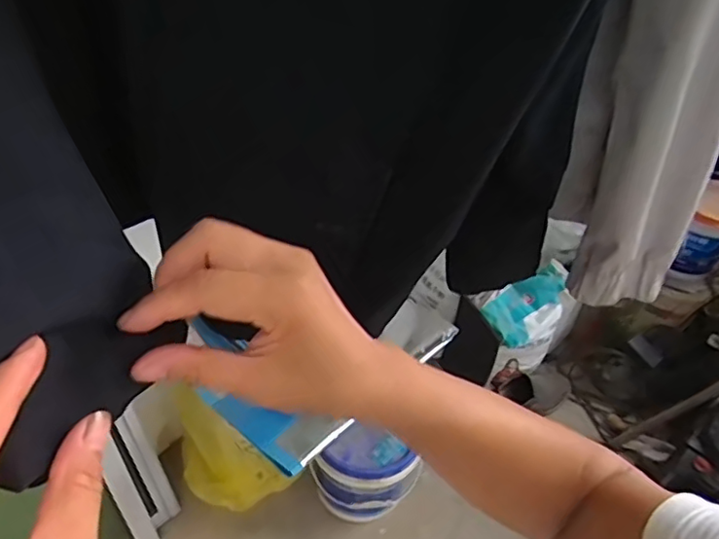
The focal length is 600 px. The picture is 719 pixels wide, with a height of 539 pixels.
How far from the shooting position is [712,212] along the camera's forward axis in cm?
159.8

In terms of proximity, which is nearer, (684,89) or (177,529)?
(684,89)

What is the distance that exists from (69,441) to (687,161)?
1.888 ft

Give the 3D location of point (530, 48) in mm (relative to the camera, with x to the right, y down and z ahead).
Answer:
(112, -145, 391)

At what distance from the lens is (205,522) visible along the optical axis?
1.45 metres

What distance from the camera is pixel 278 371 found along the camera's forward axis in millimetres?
282

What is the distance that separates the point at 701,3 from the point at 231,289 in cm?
43.6

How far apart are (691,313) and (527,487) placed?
163.9cm

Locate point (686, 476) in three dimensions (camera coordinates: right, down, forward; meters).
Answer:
(0.751, 0.475, 1.365)

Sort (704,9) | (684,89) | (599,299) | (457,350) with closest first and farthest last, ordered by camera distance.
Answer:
(704,9) < (684,89) < (599,299) < (457,350)

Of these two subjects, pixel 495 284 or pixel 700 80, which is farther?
pixel 495 284

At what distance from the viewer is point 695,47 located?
47.9 cm

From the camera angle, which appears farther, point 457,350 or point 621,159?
point 457,350

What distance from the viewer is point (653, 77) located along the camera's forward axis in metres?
0.52

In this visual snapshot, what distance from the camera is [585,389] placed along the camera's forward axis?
177.5 centimetres

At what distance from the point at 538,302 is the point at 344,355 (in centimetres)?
149.3

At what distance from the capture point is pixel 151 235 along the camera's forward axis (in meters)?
0.56

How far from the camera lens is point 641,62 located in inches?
20.19

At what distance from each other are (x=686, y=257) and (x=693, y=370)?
0.37 meters

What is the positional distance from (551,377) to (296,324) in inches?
63.56

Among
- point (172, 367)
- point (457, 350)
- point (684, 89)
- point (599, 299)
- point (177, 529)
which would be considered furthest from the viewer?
point (457, 350)

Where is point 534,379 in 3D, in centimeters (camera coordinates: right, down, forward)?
(50.8, 32.1, 173.0)

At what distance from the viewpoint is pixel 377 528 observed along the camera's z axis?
145.9 cm
